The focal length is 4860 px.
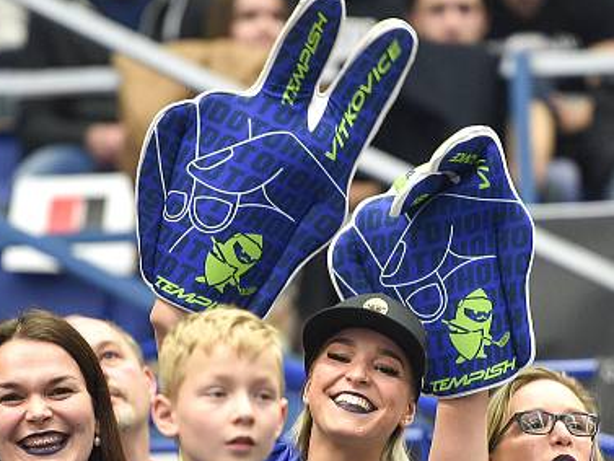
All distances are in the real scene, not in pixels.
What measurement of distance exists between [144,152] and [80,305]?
6620 millimetres

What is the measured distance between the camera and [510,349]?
9.37 meters

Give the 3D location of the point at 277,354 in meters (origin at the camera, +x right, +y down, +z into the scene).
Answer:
(-0.05, 0.22, 8.50)

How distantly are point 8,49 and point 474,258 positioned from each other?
937cm

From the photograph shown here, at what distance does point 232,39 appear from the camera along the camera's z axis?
16455mm

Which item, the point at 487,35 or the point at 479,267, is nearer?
the point at 479,267

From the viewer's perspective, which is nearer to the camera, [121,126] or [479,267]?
[479,267]

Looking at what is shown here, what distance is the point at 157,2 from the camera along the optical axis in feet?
58.8

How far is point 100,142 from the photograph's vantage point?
16772 millimetres

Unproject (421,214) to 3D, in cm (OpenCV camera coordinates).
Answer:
(22, -3, 952)

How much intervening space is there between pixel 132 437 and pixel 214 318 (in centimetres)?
217

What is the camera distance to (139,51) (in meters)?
15.2

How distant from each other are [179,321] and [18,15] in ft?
32.0

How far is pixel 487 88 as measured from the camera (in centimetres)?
1589

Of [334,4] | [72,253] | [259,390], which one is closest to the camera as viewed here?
[259,390]

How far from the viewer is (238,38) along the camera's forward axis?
16.4 m

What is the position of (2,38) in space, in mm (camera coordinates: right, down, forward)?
(-1191, -752, 19016)

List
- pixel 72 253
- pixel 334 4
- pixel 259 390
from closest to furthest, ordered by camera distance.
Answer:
pixel 259 390
pixel 334 4
pixel 72 253

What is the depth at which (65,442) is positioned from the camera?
30.1 feet

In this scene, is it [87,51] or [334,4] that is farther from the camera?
[87,51]

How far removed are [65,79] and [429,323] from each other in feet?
20.4

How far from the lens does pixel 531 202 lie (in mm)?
16034

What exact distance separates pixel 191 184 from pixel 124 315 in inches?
267
